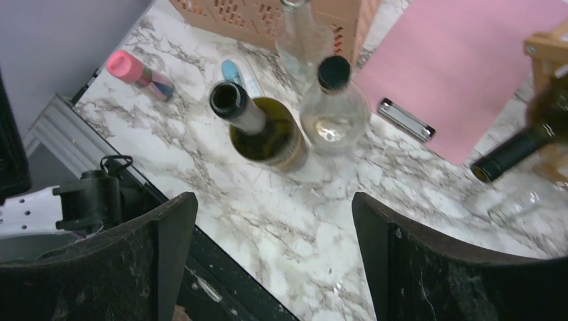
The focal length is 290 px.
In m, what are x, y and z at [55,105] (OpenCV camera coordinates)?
(-0.472, -0.116, 0.590)

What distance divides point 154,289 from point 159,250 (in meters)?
0.013

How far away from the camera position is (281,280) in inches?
18.83

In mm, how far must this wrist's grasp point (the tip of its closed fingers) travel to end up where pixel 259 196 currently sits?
355

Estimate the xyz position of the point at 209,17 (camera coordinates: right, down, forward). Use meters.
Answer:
(-0.129, -0.244, 0.487)

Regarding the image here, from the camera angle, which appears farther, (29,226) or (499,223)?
(499,223)

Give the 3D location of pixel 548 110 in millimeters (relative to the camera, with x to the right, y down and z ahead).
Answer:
(269, -54, 295)

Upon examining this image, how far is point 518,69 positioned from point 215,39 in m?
0.514

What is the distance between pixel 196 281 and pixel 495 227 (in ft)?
1.600

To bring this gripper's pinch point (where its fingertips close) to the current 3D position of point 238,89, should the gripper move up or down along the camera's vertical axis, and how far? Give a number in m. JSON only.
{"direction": "up", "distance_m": 0.073}

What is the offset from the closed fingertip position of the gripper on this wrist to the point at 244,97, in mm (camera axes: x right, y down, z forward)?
(-26, -68, 68)

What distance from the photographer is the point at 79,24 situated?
53.2 centimetres

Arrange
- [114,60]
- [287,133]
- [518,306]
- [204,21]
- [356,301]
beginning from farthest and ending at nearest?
1. [204,21]
2. [356,301]
3. [114,60]
4. [287,133]
5. [518,306]

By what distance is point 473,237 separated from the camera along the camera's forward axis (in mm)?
437

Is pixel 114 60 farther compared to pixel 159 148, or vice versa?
pixel 159 148

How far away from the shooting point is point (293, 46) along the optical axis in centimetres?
31.2

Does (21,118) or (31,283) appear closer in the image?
(31,283)

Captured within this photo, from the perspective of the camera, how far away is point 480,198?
17.38 inches

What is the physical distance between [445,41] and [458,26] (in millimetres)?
33

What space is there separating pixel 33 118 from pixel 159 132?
0.286m

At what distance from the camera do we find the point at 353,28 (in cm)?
35.9

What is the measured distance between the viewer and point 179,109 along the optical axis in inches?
21.39

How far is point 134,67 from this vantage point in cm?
43.8

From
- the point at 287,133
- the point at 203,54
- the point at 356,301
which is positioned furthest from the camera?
the point at 203,54

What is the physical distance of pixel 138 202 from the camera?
0.505 m

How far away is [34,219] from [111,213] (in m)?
0.087

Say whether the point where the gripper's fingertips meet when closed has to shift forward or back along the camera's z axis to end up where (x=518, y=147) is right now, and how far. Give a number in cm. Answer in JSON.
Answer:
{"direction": "forward", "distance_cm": 14.7}
